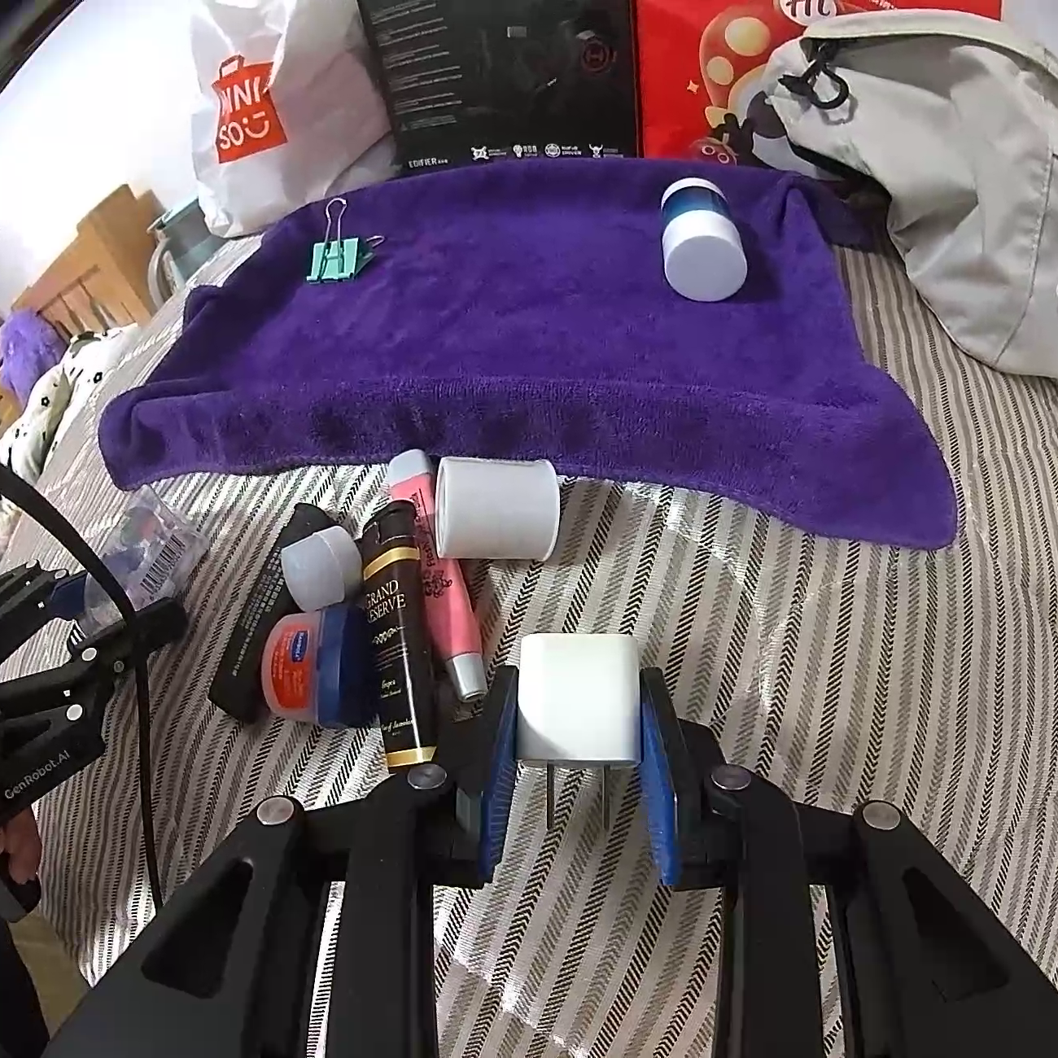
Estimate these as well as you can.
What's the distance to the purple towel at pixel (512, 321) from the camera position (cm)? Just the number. 20.2
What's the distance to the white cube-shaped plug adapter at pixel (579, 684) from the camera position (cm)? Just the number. 10.3
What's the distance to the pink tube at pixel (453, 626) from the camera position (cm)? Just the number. 13.4
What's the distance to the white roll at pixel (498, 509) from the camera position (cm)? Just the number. 13.0
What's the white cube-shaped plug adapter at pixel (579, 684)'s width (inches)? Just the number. 1.0
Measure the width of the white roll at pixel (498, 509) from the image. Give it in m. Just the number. 0.033
